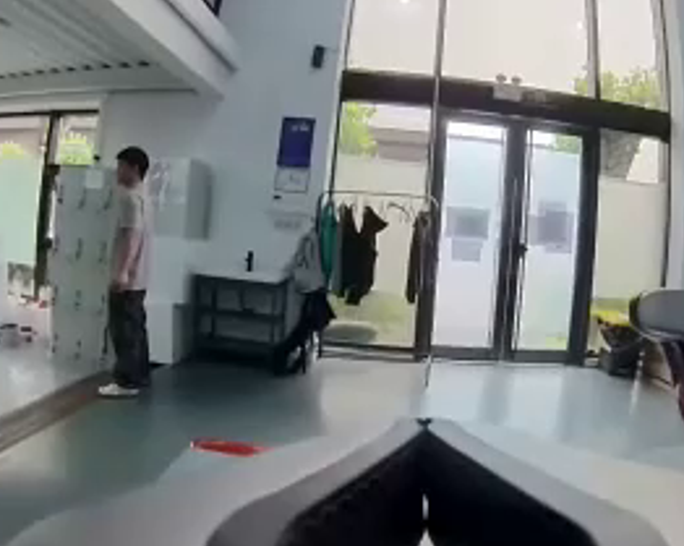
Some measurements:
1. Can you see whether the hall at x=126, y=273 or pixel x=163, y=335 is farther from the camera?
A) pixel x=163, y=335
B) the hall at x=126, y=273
A
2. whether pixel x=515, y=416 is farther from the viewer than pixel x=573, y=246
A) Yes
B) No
B
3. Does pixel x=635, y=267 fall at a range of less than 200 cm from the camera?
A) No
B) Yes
A
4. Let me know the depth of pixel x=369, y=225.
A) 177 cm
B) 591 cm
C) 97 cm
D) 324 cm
D
